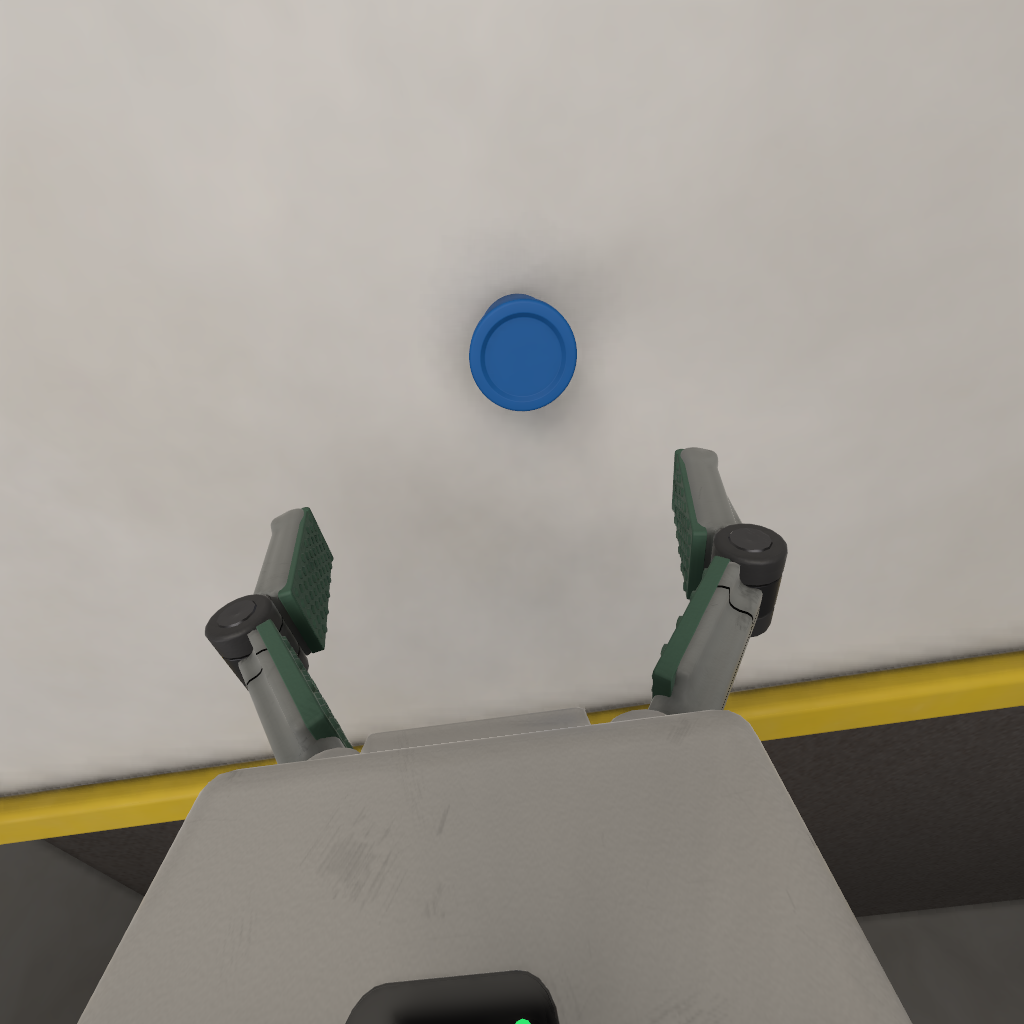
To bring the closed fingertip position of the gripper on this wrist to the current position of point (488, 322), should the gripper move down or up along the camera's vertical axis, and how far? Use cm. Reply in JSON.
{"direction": "up", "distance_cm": 7.9}

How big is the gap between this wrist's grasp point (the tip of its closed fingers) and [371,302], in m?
0.150

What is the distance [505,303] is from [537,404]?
46mm

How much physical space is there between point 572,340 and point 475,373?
0.045 meters

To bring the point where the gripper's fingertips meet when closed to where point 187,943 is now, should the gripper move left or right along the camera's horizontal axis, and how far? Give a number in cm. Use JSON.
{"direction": "left", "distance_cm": 2.7}

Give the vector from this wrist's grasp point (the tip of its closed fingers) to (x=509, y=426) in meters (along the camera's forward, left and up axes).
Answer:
(0.113, -0.005, 0.053)

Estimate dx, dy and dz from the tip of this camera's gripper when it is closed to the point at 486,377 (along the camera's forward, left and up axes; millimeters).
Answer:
(38, 5, 60)

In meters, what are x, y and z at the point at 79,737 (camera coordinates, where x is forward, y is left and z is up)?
(0.426, 0.428, -0.223)

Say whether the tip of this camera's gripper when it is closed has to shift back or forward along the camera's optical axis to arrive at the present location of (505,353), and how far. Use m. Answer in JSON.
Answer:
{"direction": "forward", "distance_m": 0.034}

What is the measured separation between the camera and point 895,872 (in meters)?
2.916

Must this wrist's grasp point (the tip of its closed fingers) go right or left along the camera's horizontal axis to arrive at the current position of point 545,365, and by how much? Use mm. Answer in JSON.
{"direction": "right", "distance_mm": 22}

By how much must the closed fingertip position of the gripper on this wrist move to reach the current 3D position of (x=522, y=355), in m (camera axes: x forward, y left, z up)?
(0.034, -0.011, 0.069)

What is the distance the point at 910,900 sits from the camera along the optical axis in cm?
323.4

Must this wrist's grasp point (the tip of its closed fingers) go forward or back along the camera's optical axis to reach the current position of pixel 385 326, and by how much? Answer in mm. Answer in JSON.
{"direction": "forward", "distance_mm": 80}

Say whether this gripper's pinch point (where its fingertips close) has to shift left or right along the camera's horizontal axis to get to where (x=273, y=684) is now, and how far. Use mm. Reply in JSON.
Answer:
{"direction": "left", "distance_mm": 43}

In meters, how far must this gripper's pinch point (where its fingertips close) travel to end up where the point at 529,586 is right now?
0.196

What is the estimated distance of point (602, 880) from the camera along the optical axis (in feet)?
0.144

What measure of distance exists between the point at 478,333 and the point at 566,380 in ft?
0.146

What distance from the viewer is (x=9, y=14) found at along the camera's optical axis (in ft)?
0.563

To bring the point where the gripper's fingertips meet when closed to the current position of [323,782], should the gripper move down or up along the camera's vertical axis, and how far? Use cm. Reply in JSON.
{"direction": "down", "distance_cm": 3.7}
